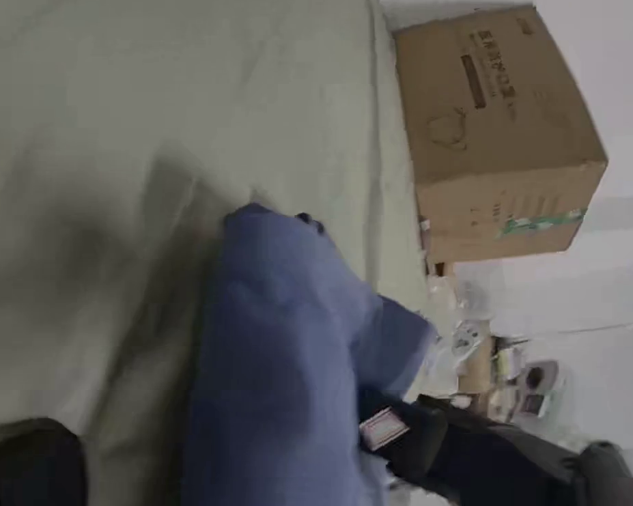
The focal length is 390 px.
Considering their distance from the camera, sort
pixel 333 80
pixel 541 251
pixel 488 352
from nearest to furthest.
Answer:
1. pixel 333 80
2. pixel 541 251
3. pixel 488 352

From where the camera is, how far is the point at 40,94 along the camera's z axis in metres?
0.07

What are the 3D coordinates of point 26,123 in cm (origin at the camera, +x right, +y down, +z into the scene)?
(-6.8, -3.2, 7.2)

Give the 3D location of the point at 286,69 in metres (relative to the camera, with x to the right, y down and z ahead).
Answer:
(-0.017, -0.115, 0.227)

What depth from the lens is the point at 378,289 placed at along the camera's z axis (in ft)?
1.30

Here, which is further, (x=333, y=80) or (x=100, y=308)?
(x=333, y=80)

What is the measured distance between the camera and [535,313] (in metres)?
2.72

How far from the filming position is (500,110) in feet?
2.90

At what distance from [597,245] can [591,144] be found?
6.390 feet

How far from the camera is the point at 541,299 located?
2650mm

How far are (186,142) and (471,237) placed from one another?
1123 millimetres

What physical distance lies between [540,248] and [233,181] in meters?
1.28

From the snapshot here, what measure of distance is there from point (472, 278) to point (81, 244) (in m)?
1.53

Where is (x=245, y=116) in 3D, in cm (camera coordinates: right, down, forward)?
(-3.2, -6.4, 17.3)

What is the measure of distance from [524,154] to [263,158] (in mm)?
839

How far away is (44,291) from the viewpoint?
75 mm

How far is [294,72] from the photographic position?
9.51 inches

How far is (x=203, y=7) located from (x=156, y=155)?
3.30 inches

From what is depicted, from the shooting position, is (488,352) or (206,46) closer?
(206,46)

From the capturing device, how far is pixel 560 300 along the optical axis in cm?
260.4

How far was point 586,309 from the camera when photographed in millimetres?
2567

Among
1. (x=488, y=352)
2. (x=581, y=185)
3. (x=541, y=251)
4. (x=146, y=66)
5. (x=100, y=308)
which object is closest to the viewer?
(x=100, y=308)
